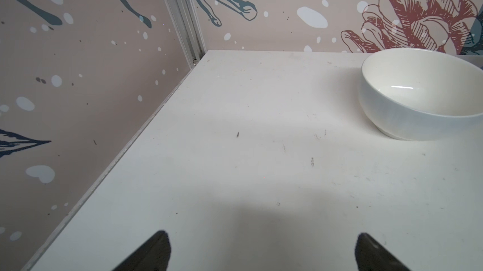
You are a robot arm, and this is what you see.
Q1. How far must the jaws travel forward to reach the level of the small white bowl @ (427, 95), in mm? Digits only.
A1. 163

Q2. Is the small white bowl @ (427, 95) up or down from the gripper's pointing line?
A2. up

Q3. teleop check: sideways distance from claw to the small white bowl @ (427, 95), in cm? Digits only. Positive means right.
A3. 20.0

